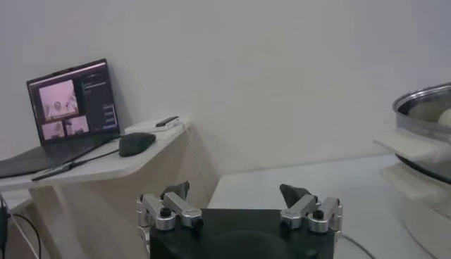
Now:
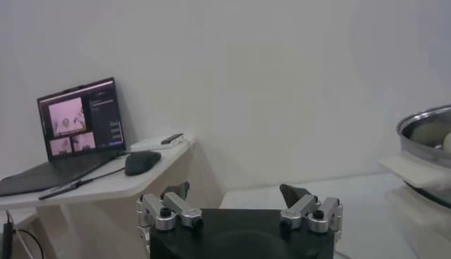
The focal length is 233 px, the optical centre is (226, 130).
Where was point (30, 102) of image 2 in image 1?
[19, 85]
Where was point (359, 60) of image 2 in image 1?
[357, 41]
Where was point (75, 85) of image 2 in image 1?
[65, 67]
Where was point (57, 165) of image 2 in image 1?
[49, 149]
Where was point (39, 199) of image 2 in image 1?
[32, 180]
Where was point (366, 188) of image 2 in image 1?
[360, 170]
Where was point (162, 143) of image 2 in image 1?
[157, 125]
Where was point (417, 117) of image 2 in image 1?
[413, 96]
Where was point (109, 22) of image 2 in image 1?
[99, 0]
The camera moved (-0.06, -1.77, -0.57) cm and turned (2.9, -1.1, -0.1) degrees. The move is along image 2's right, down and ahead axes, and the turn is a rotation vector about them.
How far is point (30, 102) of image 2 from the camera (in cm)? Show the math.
In image 1: (19, 85)
Lens distortion: small
Corrected for the turn = (19, 85) rotated by (-2.9, 1.1, 0.1) degrees = (29, 97)
Parallax in y = 97 - 102 = -5 px, too small to triangulate
Estimated depth ≈ 88.9 cm
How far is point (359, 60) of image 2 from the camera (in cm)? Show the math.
In image 1: (357, 41)
Lens distortion: small
Corrected for the turn = (357, 41) rotated by (-2.9, 1.1, 0.1) degrees = (361, 54)
Parallax in y = 54 - 60 = -6 px, too small to triangulate
Estimated depth ≈ 61.1 cm
